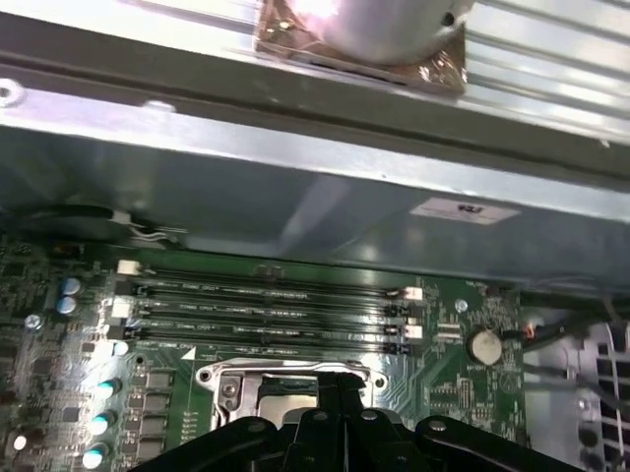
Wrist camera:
Depth estimate for the spot at pixel (446, 149), please. -> 7.8 centimeters
What is the true 3D distance from the spot at pixel (592, 63) to the spot at pixel (103, 119)? -> 40.8 centimeters
Find which of the spot at pixel (445, 314) and the spot at pixel (27, 260) lies farther from the camera. -> The spot at pixel (445, 314)
Looking at this photo, what's the depth of the spot at pixel (349, 253)? -> 19.3 centimeters
Let me check the distance from the spot at pixel (27, 260) to the spot at pixel (157, 324). -> 7.0 centimeters
